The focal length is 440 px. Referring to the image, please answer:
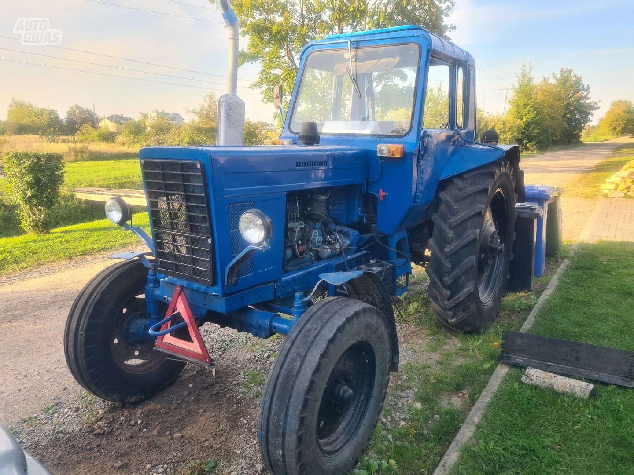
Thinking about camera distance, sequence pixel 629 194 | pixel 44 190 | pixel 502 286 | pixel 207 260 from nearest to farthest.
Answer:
1. pixel 207 260
2. pixel 502 286
3. pixel 44 190
4. pixel 629 194

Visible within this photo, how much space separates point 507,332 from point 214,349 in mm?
2639

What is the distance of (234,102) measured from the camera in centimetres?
500

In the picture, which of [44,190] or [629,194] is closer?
[44,190]

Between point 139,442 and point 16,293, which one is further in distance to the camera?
point 16,293

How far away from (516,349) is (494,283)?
1.35m

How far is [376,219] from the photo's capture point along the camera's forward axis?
3.92 m

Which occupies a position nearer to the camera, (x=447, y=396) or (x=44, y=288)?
(x=447, y=396)

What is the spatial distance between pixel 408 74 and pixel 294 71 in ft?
36.6

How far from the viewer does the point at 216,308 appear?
274 cm

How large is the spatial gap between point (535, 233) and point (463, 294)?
2.17 m

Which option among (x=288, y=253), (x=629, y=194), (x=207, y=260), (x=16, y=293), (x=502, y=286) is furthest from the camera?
(x=629, y=194)

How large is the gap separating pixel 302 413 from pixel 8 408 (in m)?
2.50

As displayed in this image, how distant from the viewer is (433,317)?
4.66m

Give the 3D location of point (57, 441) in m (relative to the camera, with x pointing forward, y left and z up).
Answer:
(2.93, 1.71, -1.35)

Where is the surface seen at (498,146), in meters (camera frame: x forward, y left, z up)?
(4.66, -1.91, 0.96)

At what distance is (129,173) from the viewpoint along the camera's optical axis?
2125 centimetres

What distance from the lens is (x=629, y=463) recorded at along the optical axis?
2531 mm

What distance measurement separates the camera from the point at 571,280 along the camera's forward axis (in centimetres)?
561

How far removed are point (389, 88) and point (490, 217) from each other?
5.67 feet

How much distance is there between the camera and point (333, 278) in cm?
282

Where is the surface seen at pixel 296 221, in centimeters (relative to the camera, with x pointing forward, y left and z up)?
(327, 15, 12)

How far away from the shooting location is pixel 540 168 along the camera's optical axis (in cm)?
2248
